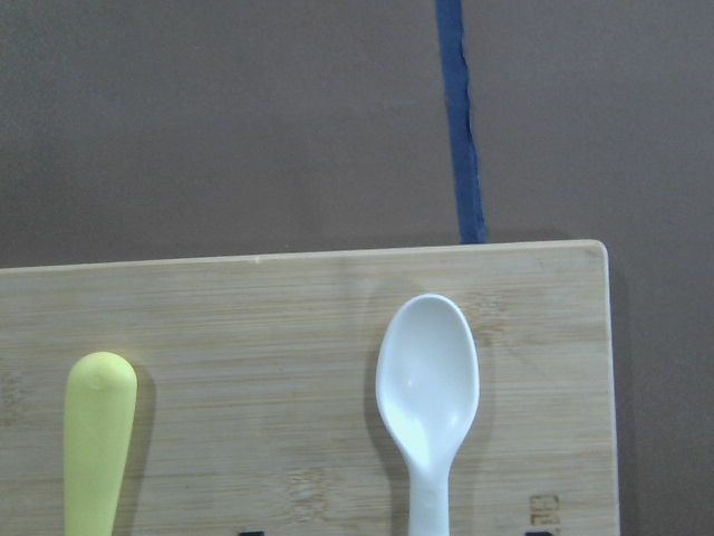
camera range to the surface at x=492, y=191: 19.2 centimetres.
camera-to-surface at x=561, y=499 distance: 17.5 centimetres.
camera range to the surface at x=1, y=147: 19.2 centimetres.
the surface at x=614, y=351 camera distance: 19.1 centimetres.
range the surface at x=89, y=160 to the surface at x=604, y=217: 19.1 centimetres.
depth reading for the surface at x=604, y=217: 19.1 centimetres.
measured distance the surface at x=1, y=147 to the surface at x=614, y=351: 23.9 centimetres.
